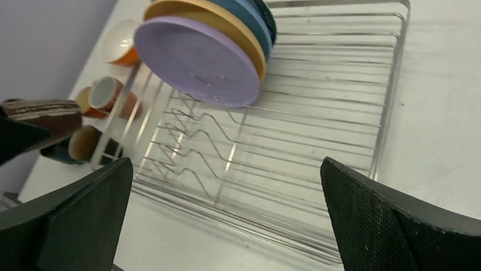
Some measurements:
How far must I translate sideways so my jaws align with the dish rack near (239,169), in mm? right: 21 millimetres
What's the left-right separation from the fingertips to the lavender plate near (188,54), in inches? left: 2.2 inches
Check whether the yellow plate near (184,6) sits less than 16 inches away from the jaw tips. yes
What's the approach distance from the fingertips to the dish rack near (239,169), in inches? 6.8 inches
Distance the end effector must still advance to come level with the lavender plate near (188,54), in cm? 29.4 centimetres
